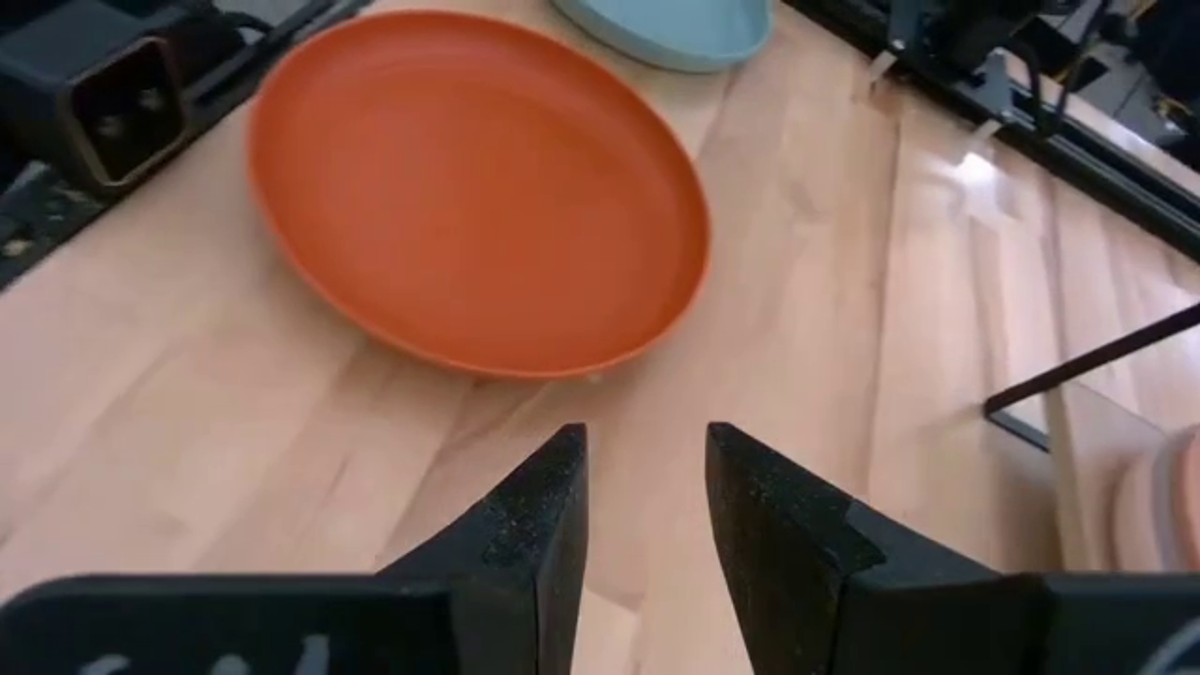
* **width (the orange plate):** 18.8 centimeters
